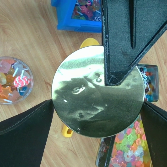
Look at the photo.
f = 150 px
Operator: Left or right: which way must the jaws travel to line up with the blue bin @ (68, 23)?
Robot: left
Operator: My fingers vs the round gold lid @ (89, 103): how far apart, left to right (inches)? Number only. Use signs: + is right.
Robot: -0.2
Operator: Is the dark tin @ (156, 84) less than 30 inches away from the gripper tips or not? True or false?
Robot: True
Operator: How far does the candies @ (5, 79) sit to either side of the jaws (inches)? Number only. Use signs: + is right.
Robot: -6.3
